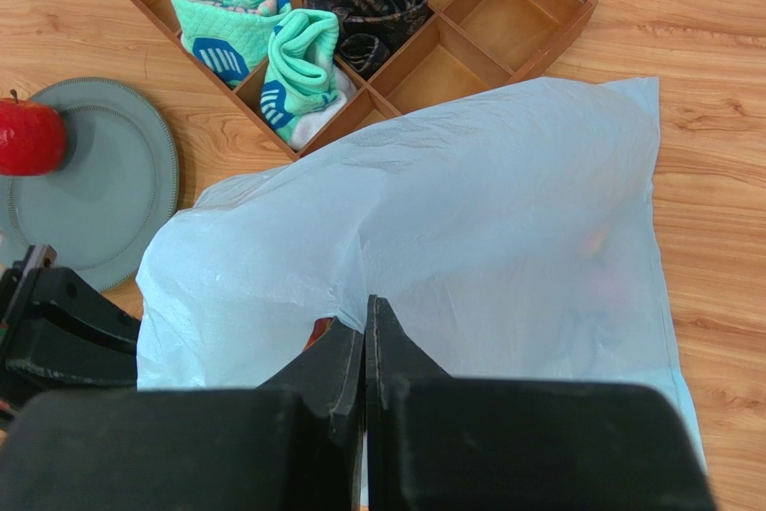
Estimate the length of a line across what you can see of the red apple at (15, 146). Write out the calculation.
Actual size ≈ 7.0 cm
Edges: (15, 97), (15, 175)
Size in pixels = 175 - 97 = 78 px
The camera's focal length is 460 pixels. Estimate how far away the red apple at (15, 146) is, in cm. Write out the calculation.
Distance from the camera = focal length * actual size / size in pixels = 460 * 7.0 / 78 = 41.3 cm
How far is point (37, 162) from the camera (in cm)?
42.4
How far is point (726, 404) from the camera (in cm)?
35.8
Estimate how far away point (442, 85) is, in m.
0.416
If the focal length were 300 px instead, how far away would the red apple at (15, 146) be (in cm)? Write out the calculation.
Distance from the camera = focal length * actual size / size in pixels = 300 * 7.0 / 78 = 26.9 cm
